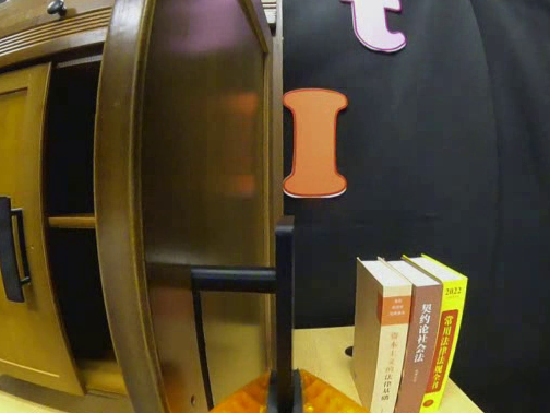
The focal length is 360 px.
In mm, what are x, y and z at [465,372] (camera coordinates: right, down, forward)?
(640, 632, 926)

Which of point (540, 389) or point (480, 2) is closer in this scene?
point (540, 389)

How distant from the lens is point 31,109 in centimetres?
36.0

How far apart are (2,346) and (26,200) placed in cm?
29.5

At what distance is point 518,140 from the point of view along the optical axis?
83.6 cm

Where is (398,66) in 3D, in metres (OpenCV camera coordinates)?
(0.359, -0.464, 0.897)

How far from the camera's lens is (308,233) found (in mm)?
928

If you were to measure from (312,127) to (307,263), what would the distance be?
417mm

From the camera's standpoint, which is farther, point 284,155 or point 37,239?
point 284,155

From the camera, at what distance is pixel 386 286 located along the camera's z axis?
0.439 m

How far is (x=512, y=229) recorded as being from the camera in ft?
2.832

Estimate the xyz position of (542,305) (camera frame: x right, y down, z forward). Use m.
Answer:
(0.761, 0.317, 0.740)

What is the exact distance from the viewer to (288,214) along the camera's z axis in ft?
3.025

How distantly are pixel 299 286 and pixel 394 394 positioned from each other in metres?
0.508

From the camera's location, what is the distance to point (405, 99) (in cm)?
90.3

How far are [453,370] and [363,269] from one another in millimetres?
756

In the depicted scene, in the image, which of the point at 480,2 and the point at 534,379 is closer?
the point at 534,379

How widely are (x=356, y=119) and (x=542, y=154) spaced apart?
22.01 inches

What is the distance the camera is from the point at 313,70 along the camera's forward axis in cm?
89.2

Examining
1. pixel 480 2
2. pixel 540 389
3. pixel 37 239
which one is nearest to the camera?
pixel 37 239

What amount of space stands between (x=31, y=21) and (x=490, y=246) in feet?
4.055

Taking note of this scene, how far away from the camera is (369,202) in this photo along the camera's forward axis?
3.030ft

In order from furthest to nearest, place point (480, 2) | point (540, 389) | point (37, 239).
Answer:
point (480, 2) > point (540, 389) > point (37, 239)
